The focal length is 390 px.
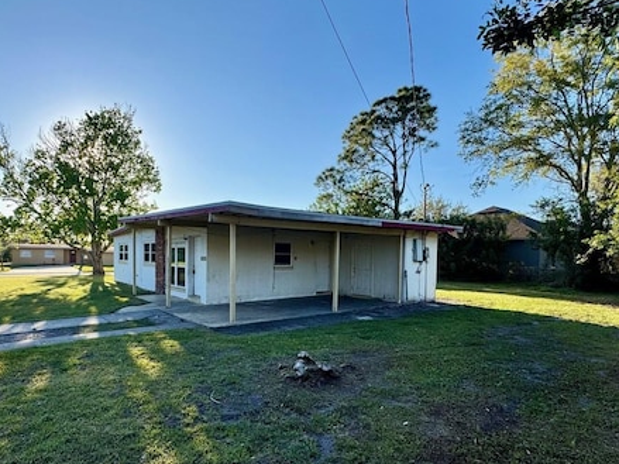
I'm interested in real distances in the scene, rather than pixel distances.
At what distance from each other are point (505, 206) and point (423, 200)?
8.11 meters

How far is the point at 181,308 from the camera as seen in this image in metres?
9.65

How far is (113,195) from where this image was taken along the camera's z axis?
66.1 ft

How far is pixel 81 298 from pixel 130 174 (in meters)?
12.2

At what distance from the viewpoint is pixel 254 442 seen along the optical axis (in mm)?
3027

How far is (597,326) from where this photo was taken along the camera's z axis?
9224 millimetres

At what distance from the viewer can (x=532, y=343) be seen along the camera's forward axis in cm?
716

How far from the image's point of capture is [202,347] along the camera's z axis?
599 centimetres

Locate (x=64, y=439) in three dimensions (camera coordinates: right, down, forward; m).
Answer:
(-2.00, 1.69, 2.82)

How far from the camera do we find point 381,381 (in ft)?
15.4

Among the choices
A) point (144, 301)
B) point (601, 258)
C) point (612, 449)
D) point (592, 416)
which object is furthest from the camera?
point (601, 258)

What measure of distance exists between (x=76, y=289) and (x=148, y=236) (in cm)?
368

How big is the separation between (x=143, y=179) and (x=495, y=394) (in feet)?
71.5

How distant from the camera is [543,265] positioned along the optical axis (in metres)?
22.0

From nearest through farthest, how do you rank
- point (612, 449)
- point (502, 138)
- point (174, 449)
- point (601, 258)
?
point (174, 449), point (612, 449), point (601, 258), point (502, 138)

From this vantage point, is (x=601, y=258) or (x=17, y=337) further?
(x=601, y=258)

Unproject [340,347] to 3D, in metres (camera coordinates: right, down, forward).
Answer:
(0.47, 1.89, 6.26)

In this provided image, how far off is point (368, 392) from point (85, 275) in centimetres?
2133

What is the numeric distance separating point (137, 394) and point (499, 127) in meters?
20.9

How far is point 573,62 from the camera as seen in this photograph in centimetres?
1868

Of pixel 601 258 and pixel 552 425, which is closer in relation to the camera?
pixel 552 425

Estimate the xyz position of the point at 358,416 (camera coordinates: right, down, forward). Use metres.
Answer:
(0.46, 1.77, 3.65)
